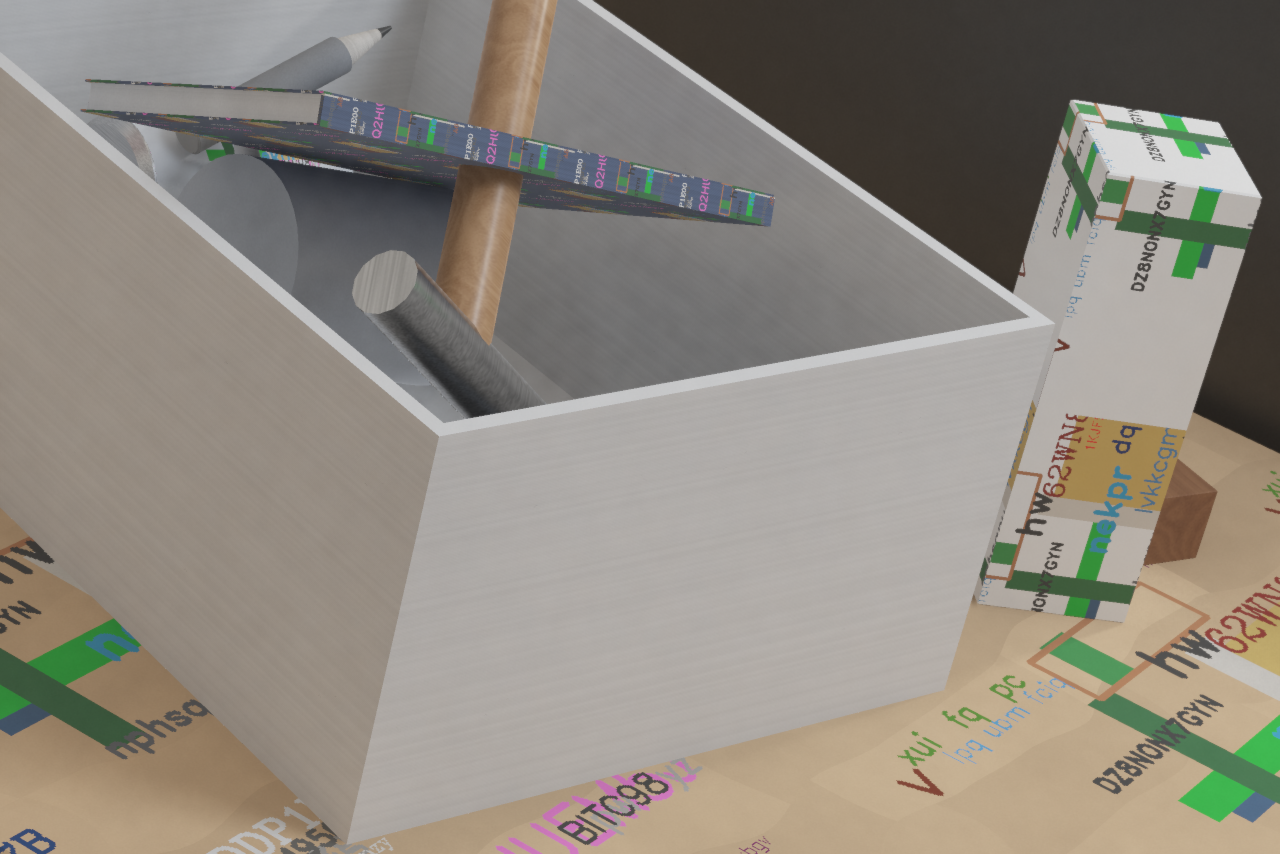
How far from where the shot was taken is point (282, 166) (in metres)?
1.603

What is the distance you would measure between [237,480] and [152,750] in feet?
0.340

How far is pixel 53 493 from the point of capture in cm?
157.4

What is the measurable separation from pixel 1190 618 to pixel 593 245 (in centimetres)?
30.4

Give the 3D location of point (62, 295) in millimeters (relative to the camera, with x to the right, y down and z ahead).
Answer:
(-220, -50, 1548)

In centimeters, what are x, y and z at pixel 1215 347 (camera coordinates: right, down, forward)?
(27.3, -3.8, 192.8)

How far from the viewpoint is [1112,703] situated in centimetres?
166.5

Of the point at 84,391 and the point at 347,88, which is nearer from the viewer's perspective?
the point at 84,391

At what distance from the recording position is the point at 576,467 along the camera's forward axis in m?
1.430

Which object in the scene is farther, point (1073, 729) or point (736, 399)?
point (1073, 729)

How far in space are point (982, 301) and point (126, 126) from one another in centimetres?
36.6

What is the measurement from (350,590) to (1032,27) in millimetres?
629

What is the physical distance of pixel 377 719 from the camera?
143.1 cm

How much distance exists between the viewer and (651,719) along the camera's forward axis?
60.28 inches

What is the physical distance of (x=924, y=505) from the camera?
5.159 ft

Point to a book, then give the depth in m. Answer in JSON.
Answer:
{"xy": [422, 148], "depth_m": 1.497}

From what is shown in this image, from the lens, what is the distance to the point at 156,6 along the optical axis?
5.673 ft

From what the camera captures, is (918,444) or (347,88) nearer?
(918,444)
